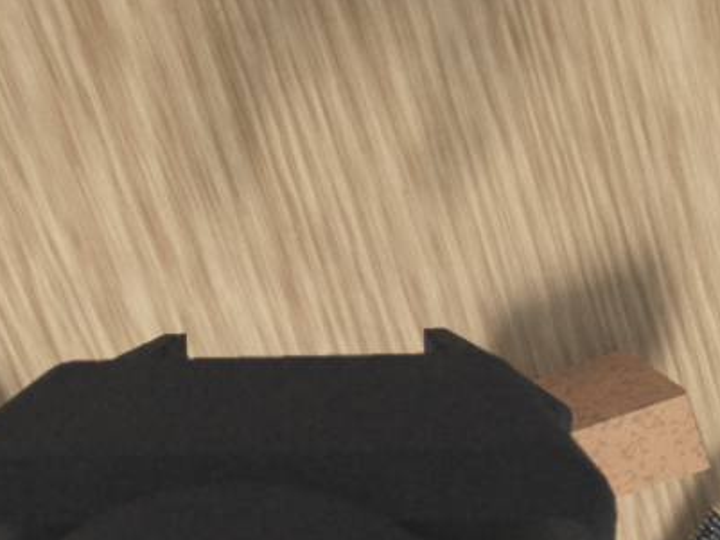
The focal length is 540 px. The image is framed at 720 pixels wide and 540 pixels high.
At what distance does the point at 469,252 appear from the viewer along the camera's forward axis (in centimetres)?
20.2

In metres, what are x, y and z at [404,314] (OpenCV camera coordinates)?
(0.016, 0.017, 0.206)

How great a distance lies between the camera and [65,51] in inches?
7.16

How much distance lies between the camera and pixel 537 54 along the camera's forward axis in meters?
0.189

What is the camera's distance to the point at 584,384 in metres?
0.198

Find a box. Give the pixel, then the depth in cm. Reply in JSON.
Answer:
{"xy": [631, 420], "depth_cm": 17.6}

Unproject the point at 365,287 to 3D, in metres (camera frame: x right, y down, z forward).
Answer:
(0.002, 0.006, 0.204)

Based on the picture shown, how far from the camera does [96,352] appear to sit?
205mm

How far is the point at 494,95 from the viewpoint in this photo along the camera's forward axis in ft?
0.627

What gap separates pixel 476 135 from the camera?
0.635ft

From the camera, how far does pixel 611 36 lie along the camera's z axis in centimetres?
18.8
